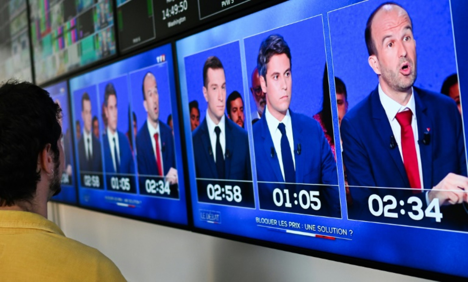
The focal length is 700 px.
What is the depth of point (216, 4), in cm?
241.6
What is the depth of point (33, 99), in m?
1.968
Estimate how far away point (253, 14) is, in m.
2.261
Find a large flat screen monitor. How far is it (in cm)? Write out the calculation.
Position in the image: (130, 138)
Edge pixels: (123, 59), (138, 217)
Apparent size = sqrt((138 - 123)^2 + (217 - 59)^2) = 159 px
Actual size ≈ 67.0 cm
Distance = focal length * actual size / apparent size = 700 * 67.0 / 159 = 295.0 cm
